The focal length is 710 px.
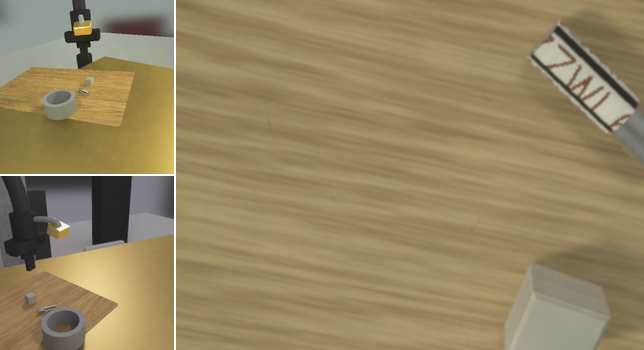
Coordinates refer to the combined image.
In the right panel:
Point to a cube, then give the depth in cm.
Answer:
(555, 325), 21.1 cm

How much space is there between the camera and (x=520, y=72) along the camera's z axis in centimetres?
21.8

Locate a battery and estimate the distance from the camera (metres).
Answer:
(602, 95), 0.203 metres

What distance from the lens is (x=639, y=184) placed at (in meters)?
0.222

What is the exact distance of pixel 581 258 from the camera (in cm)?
23.1

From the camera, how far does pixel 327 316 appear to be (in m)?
0.249

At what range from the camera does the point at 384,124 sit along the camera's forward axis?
0.748ft

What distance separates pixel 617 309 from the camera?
0.770 ft

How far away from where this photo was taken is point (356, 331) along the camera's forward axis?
24.9 cm
